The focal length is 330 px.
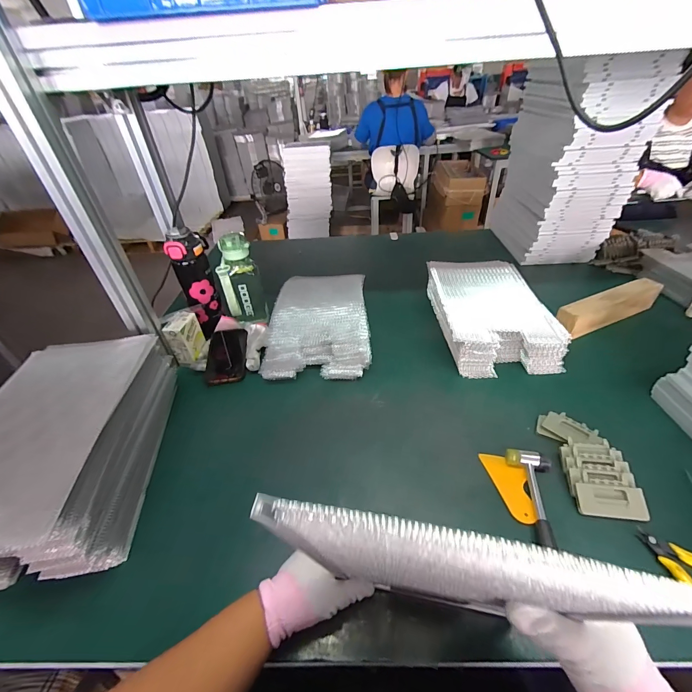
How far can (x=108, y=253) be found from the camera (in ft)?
1.795

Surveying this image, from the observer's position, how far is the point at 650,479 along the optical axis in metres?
0.489

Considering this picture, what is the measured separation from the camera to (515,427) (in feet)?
1.863

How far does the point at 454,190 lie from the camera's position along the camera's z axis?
217.4 centimetres

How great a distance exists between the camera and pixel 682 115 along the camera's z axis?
1185mm

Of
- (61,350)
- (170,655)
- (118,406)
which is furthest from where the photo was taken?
(61,350)

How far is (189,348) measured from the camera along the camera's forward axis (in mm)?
705

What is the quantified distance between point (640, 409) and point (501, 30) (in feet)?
2.059

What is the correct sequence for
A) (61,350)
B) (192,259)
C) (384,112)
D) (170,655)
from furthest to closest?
(384,112) > (192,259) > (61,350) > (170,655)

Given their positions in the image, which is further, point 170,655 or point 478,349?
point 478,349

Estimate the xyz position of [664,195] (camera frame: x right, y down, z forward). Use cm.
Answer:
(113.1, -53.6, 116.6)

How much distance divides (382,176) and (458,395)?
2103 mm

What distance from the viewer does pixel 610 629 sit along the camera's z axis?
0.241 meters

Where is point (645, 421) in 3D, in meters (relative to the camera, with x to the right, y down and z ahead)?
(0.514, 0.129, 0.562)

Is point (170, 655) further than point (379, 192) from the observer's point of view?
No

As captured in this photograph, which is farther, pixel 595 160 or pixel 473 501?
pixel 595 160

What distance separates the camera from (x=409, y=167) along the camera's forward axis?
225.2 cm

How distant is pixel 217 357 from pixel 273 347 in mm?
267

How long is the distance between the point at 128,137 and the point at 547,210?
103.1 centimetres

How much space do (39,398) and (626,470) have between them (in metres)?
0.881

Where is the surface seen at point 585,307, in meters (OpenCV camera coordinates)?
(0.517, -0.083, 0.709)

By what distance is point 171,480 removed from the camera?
52.6 cm
